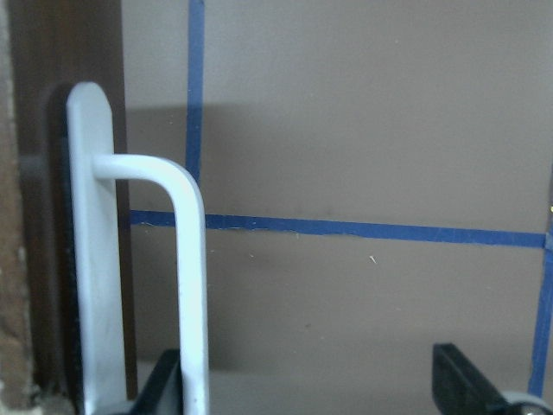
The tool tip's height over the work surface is 11 cm.
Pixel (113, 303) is 13 cm above the work surface.
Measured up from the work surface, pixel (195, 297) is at 14 cm.
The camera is 26 cm above the work surface.
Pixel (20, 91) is 16 cm above the work surface.
